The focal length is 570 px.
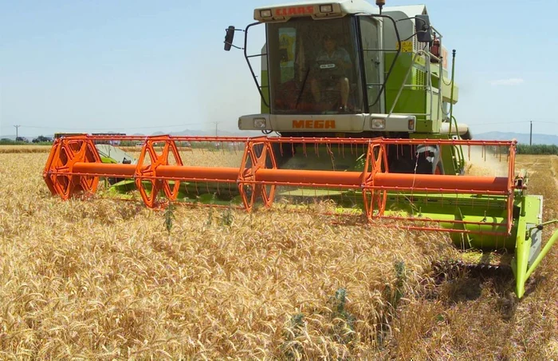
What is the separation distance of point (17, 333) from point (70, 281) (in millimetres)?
570

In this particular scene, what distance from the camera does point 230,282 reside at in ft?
8.99

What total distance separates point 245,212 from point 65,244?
1.54 meters

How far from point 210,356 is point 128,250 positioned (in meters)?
1.32

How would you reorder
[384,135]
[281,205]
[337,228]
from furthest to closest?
[384,135], [281,205], [337,228]

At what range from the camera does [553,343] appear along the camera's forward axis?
112 inches

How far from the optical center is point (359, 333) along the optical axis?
2500 mm

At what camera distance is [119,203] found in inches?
195

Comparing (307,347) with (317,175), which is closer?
(307,347)

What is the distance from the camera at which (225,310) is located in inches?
92.0

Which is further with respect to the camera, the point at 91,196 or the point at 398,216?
the point at 91,196

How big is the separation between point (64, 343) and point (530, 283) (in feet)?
9.88

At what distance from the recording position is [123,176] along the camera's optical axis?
16.9 feet

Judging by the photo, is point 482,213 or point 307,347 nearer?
point 307,347

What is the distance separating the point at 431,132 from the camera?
20.2 feet

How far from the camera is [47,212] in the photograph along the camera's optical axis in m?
4.60

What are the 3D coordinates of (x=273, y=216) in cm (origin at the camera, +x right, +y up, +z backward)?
(-4, -26, -417)

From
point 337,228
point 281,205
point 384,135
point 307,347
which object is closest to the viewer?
point 307,347

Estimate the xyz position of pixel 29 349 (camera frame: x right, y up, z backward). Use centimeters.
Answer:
(-90, -61, -205)

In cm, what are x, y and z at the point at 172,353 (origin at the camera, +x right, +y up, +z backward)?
(-38, -62, -202)

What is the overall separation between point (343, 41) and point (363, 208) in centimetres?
181

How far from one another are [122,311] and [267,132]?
4093 millimetres

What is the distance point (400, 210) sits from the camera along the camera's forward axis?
14.8 ft
